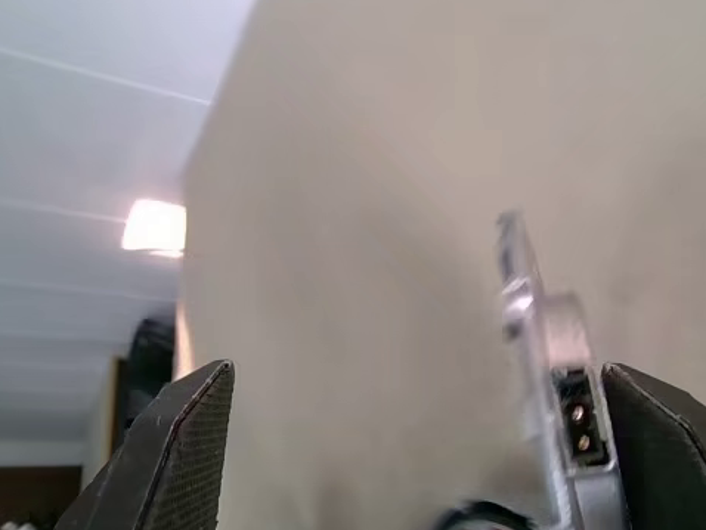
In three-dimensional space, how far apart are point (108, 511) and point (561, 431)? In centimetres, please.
6.6 centimetres
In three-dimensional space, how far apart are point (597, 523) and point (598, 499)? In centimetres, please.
0.4 centimetres
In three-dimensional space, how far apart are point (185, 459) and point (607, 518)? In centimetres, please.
6.2 centimetres
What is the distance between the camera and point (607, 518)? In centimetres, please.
8.5 centimetres
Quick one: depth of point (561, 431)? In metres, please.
0.091 metres
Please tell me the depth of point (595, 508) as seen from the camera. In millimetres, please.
85 millimetres
